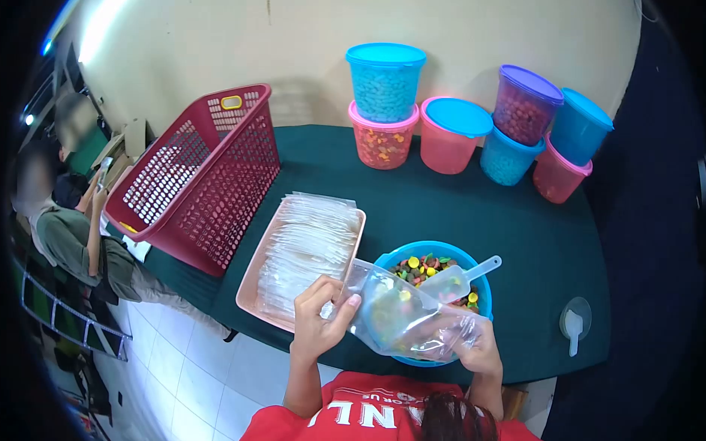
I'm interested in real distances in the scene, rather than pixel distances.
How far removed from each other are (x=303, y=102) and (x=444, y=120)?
559 millimetres

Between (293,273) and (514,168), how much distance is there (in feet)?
2.296

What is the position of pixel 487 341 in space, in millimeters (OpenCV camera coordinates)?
(156, 144, 208)

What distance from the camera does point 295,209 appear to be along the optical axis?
1.822 feet

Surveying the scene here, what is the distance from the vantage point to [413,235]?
0.758 metres

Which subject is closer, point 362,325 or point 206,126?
point 362,325

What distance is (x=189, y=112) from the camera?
2.050 feet

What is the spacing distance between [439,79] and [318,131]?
0.551 m

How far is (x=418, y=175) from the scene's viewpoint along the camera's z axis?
73.6 cm

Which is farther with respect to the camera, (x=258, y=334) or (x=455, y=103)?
(x=455, y=103)

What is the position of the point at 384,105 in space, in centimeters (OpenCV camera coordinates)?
(7.8, -29.2, 53.0)

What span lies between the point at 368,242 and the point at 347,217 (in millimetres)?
243

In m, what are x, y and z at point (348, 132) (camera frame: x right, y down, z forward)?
(-0.023, -0.375, 0.937)

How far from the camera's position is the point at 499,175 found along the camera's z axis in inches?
24.50

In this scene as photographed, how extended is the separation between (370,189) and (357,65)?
39.0 cm

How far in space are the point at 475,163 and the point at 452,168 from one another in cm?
11.0

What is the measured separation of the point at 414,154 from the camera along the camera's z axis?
0.731 metres

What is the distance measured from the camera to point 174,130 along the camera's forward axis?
590mm

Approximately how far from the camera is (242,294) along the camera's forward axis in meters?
0.463

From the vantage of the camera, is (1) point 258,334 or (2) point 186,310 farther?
(2) point 186,310

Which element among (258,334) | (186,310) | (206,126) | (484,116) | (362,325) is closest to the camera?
(362,325)

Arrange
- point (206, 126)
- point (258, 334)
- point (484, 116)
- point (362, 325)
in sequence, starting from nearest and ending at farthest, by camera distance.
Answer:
1. point (362, 325)
2. point (258, 334)
3. point (484, 116)
4. point (206, 126)

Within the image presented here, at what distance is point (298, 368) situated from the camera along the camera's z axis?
24.8cm
